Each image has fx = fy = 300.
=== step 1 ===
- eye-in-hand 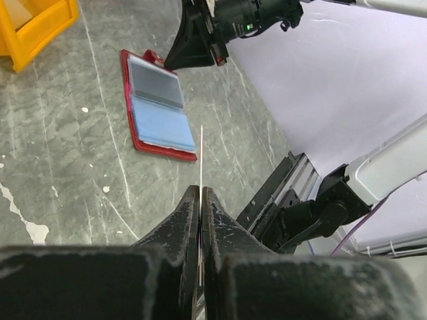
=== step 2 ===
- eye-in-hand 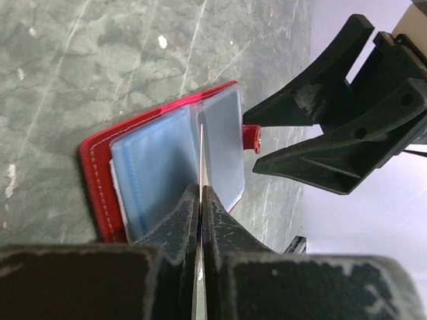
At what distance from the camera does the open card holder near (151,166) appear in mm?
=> Maybe 142 millimeters.
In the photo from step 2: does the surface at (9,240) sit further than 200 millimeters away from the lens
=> No
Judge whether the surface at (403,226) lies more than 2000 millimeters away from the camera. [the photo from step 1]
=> No
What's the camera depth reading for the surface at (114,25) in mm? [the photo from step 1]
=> Estimated at 433 millimeters.
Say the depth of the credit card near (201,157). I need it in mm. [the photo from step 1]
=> 446 millimeters from the camera.
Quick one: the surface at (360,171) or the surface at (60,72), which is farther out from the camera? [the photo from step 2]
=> Farther: the surface at (360,171)
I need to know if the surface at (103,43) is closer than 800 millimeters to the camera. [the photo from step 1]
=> Yes
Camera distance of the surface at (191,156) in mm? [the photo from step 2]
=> It's roughly 179 millimeters from the lens.
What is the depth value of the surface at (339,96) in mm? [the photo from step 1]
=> Approximately 697 millimeters.
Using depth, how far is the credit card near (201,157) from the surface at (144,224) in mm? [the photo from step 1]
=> Best guess: 151 millimeters.
